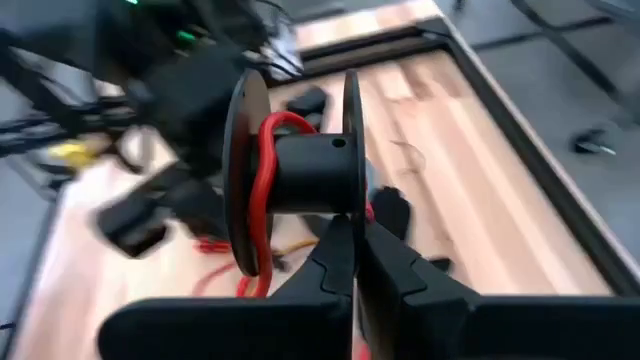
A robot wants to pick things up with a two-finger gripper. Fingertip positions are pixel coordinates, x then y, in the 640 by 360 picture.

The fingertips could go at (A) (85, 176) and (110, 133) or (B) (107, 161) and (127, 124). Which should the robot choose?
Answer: A

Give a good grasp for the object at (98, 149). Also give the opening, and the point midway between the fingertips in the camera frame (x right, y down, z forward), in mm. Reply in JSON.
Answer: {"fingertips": [[93, 138], [98, 169]], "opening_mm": 52, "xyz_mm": [-244, -26, 351]}

